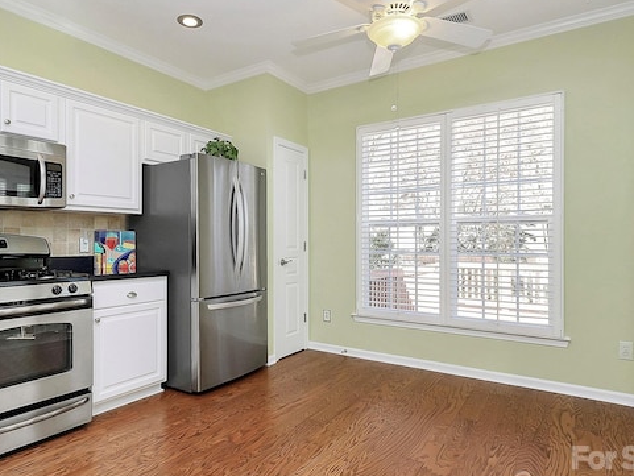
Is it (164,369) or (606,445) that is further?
(164,369)

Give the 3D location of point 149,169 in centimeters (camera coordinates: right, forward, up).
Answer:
(-134, 326, 55)

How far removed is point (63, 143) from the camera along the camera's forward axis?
105 inches

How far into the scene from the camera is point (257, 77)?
3.93 m

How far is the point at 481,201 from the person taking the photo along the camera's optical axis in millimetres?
3521

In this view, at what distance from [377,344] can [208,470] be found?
2.26 m

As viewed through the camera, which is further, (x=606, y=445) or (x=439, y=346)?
(x=439, y=346)

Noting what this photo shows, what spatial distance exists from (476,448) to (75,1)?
3.74 m

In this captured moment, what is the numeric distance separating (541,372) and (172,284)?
290 centimetres

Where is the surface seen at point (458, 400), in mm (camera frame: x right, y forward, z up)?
(999, 3079, -1159)

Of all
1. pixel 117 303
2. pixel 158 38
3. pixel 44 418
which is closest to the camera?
pixel 44 418

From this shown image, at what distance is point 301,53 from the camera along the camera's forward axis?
3.66m

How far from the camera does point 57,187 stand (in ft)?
8.54

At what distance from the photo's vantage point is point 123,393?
2793mm

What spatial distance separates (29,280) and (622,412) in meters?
3.83

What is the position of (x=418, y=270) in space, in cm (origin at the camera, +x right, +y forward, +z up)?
(89, 381, -29)

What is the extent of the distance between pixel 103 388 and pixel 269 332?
5.09 ft

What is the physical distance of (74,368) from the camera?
2462mm

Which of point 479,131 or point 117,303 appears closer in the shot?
point 117,303

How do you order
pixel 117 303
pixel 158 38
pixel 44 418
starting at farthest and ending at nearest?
pixel 158 38 > pixel 117 303 > pixel 44 418

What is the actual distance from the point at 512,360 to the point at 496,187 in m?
1.37

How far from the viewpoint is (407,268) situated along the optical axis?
387 centimetres

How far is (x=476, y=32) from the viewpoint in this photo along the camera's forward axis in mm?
2503
